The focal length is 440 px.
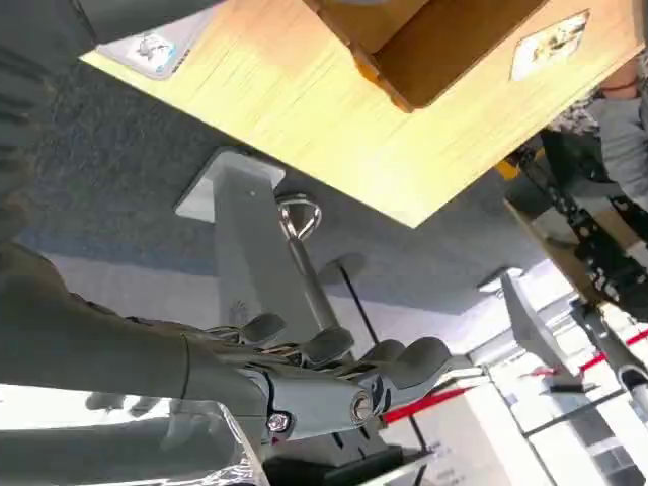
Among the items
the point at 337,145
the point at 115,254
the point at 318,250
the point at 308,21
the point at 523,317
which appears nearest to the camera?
the point at 308,21

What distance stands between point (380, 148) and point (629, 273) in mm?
1687

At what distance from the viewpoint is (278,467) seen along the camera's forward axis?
1.032 m

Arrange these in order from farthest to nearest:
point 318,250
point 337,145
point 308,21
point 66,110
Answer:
1. point 318,250
2. point 66,110
3. point 337,145
4. point 308,21

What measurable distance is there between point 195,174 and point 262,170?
0.241m

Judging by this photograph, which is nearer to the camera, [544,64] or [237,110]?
[237,110]

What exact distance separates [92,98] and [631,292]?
6.337 feet

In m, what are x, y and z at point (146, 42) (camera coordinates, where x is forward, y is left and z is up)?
(0.287, 0.117, 0.133)

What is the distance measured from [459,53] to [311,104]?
0.177 meters

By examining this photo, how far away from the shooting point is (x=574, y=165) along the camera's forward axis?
1.066m

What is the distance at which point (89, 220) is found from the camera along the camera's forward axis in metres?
1.464

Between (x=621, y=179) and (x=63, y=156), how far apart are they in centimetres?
140.4

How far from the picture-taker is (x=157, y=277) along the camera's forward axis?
188.5 cm

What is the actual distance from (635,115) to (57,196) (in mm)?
1505

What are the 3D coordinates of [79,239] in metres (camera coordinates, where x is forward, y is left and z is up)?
(1.517, 0.858, 0.012)

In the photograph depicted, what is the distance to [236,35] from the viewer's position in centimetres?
33.2

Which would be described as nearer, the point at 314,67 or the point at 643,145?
the point at 314,67

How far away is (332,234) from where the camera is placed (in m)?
2.216

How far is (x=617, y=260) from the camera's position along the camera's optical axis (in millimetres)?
1777

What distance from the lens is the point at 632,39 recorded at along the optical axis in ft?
1.744

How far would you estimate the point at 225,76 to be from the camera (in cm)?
35.6

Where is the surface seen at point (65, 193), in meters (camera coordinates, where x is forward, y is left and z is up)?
(1.333, 0.798, 0.151)

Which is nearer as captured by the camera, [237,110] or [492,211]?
[237,110]
